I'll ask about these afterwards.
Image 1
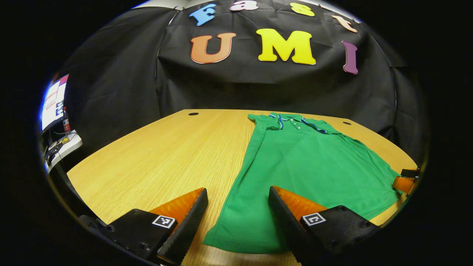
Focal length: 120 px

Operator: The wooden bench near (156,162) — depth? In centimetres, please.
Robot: ~18.5 centimetres
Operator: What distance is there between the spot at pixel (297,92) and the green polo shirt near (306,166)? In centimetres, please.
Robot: ~52.4 centimetres
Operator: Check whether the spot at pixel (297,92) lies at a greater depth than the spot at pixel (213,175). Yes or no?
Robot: yes
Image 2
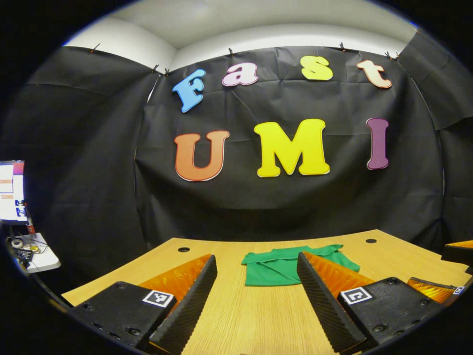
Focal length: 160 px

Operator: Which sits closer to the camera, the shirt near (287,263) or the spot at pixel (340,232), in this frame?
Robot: the shirt near (287,263)
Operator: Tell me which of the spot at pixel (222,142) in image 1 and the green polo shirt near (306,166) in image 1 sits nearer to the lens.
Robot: the green polo shirt near (306,166) in image 1
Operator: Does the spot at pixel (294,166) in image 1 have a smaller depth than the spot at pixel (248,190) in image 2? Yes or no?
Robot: yes
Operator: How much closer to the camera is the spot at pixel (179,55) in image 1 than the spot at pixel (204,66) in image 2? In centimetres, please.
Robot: 29.6 centimetres
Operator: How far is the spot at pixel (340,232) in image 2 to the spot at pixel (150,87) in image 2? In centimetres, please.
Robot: ~147.0 centimetres
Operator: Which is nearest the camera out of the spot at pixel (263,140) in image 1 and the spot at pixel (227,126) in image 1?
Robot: the spot at pixel (263,140) in image 1
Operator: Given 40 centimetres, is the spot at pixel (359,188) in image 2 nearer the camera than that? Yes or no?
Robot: no
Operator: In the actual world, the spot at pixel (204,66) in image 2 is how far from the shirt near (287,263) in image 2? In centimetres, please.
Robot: ~127.8 centimetres
